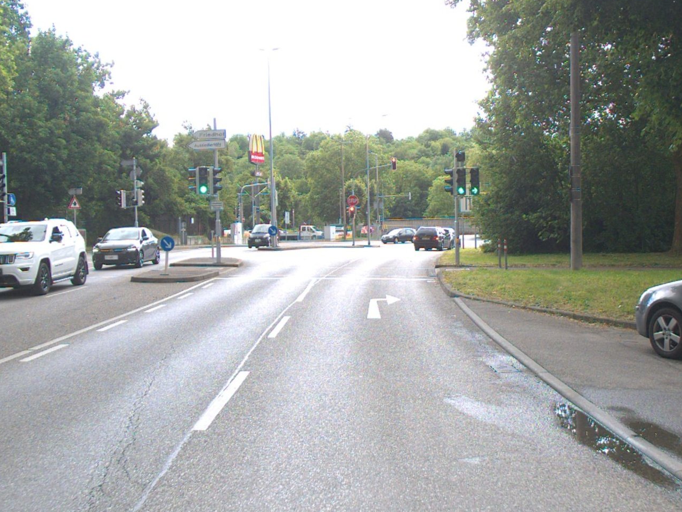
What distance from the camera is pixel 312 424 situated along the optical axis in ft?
23.5

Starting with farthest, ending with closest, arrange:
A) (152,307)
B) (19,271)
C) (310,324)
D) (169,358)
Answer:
(19,271), (152,307), (310,324), (169,358)

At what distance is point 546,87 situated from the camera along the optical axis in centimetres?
3013

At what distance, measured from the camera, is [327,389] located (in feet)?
28.9

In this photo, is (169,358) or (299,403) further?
(169,358)

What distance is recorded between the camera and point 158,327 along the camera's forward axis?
46.5 feet

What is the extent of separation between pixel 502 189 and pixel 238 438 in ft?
115

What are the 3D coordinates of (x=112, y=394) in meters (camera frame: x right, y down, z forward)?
(-2.20, 1.27, 8.44)

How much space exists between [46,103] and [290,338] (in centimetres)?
5540

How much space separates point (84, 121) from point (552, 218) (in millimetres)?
35120

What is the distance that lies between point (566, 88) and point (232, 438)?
948 inches

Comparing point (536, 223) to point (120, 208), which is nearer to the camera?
point (536, 223)

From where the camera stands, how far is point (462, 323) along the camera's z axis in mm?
14534

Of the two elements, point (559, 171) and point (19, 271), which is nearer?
point (19, 271)

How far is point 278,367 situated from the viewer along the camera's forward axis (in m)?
10.1

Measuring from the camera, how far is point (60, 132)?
58993 mm

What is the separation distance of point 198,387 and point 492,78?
92.8 ft

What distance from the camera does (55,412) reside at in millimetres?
7646

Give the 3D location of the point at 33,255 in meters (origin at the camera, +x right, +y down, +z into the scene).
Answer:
(-7.42, -0.02, 21.16)

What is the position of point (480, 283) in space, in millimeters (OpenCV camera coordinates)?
(3245, 614, 19927)

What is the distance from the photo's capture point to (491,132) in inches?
1535

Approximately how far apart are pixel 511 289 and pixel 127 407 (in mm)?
11718

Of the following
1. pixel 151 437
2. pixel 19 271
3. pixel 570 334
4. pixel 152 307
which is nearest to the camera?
pixel 151 437
